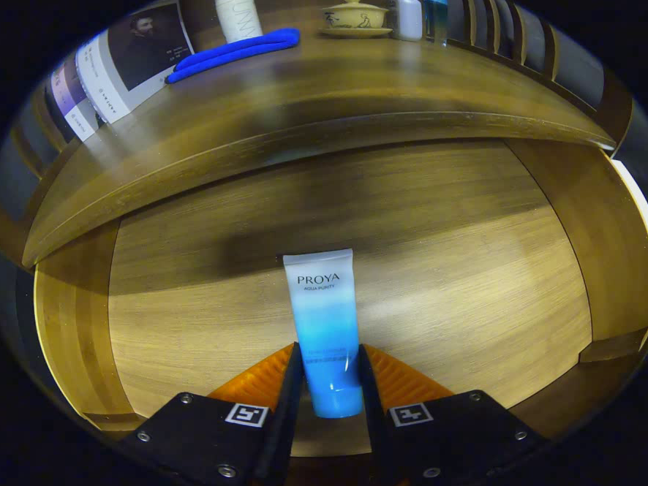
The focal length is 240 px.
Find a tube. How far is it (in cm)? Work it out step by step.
Location: (326, 334)
Edge pixels: (297, 338), (359, 332)
Size in the image = √((359 − 297)² + (338 − 332)²) = 62 px
Physical size ≈ 3.5 cm
Distance from the camera = focal length × physical size ÷ size in the image = 240 × 3.5 ÷ 62 = 13.5 cm
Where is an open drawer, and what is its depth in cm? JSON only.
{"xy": [454, 282], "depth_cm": 15.6}
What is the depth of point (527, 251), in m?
0.157
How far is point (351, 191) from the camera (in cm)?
19.5
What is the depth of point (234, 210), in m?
0.199
